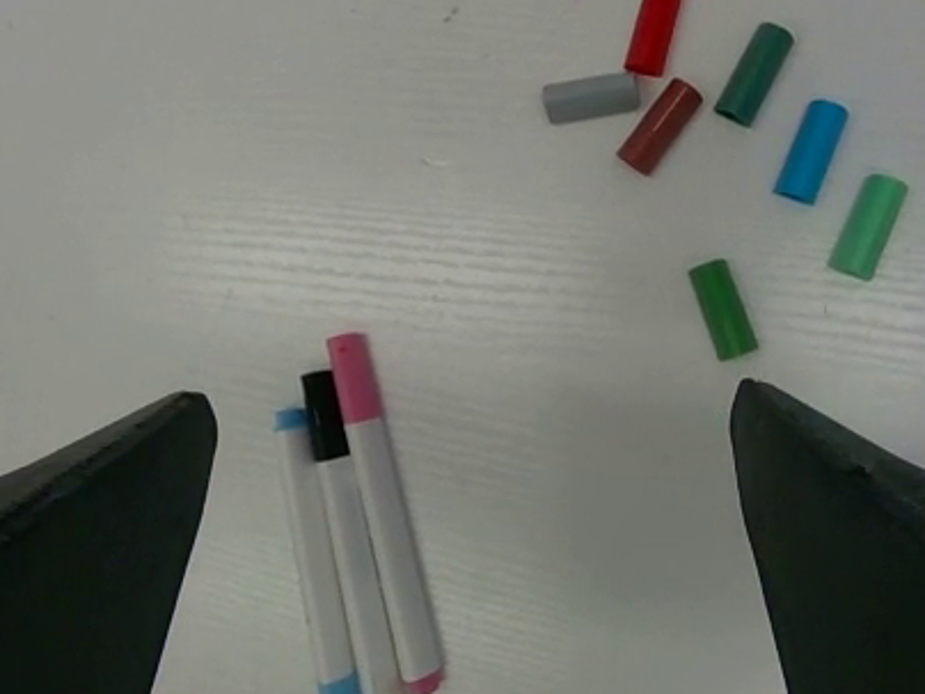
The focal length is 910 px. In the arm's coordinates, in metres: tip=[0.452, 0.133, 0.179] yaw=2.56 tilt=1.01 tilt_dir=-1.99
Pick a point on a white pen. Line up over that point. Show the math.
White pen: at (376, 667)
Going straight down, the gripper lands at: (600, 398)
Error right in the image ≈ -0.077 m
Error up in the image ≈ -0.089 m
Image right, in the arm's axes = (cos(yaw), sin(yaw)) = (cos(2.56), sin(2.56)) = (-0.836, 0.549)
Image up, in the arm's axes = (-sin(yaw), cos(yaw)) = (-0.549, -0.836)
Move = error right × image right + error up × image up = -0.077 × (-0.836, 0.549) + (-0.089) × (-0.549, -0.836) = (0.113, 0.032) m
Goal = tip + move = (0.452, 0.133) + (0.113, 0.032) = (0.565, 0.165) m
Length of the move = √(0.113² + 0.032²) = 0.117 m
Lined up before the move (within 0.02 m)? 0.117 ≥ 0.02, so no
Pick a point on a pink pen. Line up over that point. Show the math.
Pink pen: at (408, 603)
Going straight down, the gripper lands at: (600, 398)
Error right in the image ≈ -0.065 m
Error up in the image ≈ -0.067 m
Image right, in the arm's axes = (cos(yaw), sin(yaw)) = (cos(2.56), sin(2.56)) = (-0.836, 0.549)
Image up, in the arm's axes = (-sin(yaw), cos(yaw)) = (-0.549, -0.836)
Move = error right × image right + error up × image up = -0.065 × (-0.836, 0.549) + (-0.067) × (-0.549, -0.836) = (0.091, 0.020) m
Goal = tip + move = (0.452, 0.133) + (0.091, 0.020) = (0.543, 0.153) m
Length of the move = √(0.091² + 0.020²) = 0.093 m
Lined up before the move (within 0.02 m)? 0.093 ≥ 0.02, so no
